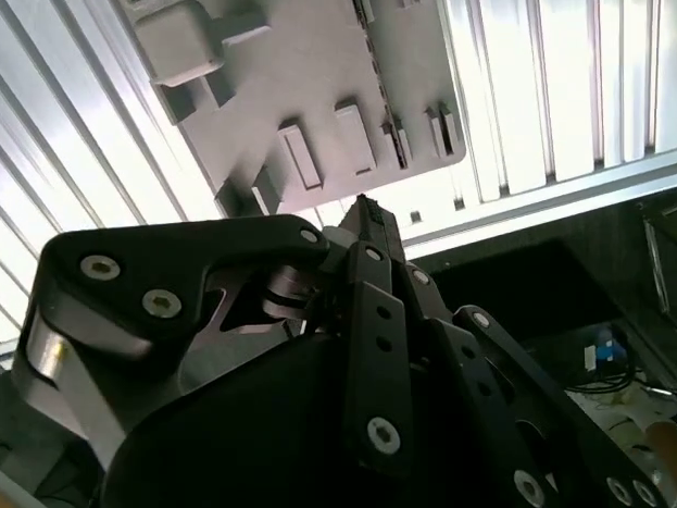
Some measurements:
### For my depth test, please say which of pixel (176, 138) and pixel (317, 12) is the farther object. Answer in JSON.
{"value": "pixel (176, 138)"}

### For pixel (610, 324) and pixel (572, 124), how much farther from the camera is the first? Report lengths in cm. Answer in JSON.
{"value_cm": 67.3}

### Distance of pixel (572, 124) relative to pixel (512, 455)? Report lengths in cm. Answer in JSON.
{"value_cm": 34.1}

### Does pixel (561, 113) appear deeper in the image than pixel (512, 455)? Answer in JSON.
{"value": true}

### Checking: how far is pixel (205, 231) from my camera right now? Report lengths in cm. Answer in JSON.
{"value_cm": 9.8}

### how far apart pixel (176, 138) and pixel (561, 113)
Report lengths in cm. Answer in JSON.
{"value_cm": 31.1}

